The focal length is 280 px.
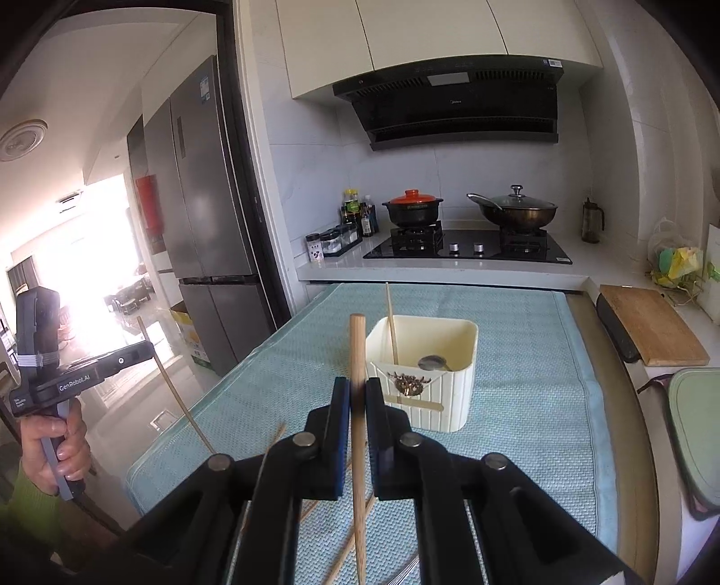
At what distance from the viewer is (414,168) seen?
3.956ft

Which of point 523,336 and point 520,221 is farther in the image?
point 520,221

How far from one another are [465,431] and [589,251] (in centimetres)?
91.1

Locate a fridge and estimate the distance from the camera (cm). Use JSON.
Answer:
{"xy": [203, 216], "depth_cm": 110.4}

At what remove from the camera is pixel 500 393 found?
0.41 m

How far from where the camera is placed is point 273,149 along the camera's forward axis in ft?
2.85

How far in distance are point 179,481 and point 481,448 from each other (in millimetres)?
485

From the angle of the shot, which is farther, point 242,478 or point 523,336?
point 523,336

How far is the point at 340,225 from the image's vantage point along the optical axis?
4.026ft

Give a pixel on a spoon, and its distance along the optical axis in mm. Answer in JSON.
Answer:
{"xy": [432, 362], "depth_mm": 337}

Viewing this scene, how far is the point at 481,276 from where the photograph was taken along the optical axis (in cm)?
75.7

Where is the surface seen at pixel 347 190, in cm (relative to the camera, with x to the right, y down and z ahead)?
(-4.3, -61.2, 130.3)

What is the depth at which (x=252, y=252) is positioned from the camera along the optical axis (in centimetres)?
104.4

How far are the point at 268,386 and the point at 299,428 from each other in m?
0.15

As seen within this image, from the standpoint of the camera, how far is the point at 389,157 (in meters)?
1.23

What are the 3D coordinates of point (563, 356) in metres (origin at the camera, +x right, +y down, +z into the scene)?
(0.425, 0.091, 0.443)

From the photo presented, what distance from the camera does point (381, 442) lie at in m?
0.08

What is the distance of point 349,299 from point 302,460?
2.589ft

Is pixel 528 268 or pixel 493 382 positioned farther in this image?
pixel 528 268

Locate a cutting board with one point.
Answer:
[648, 324]

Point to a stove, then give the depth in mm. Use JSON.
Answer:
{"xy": [468, 248], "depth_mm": 927}
